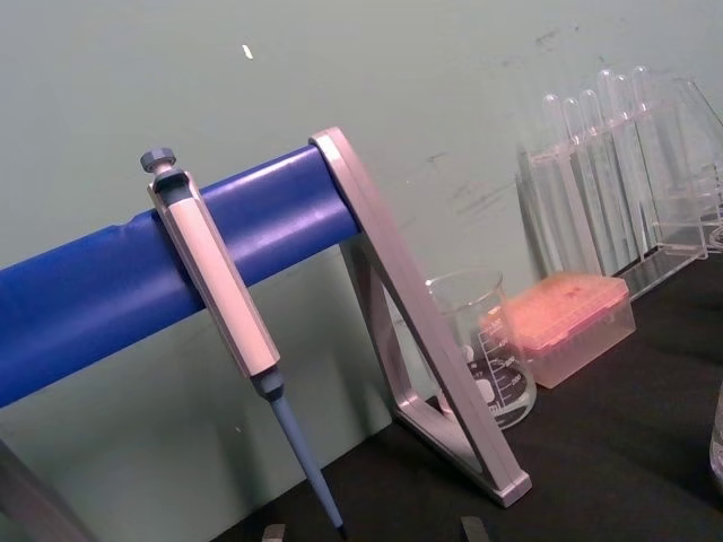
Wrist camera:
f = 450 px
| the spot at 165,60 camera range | 37.9 centimeters. |
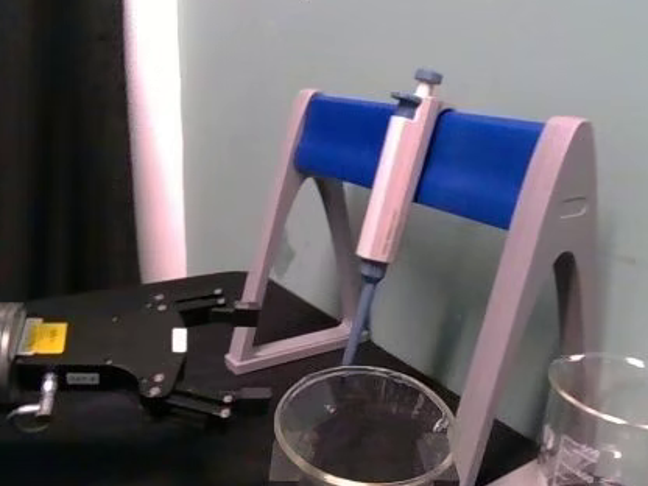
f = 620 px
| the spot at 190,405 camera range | 35.3 centimeters. |
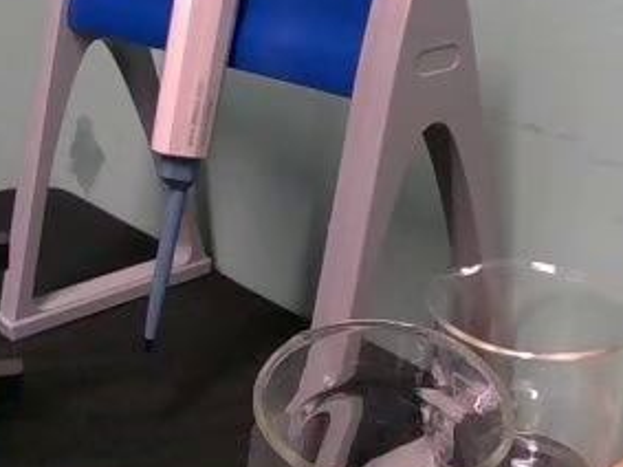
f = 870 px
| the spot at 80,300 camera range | 61.5 centimeters. |
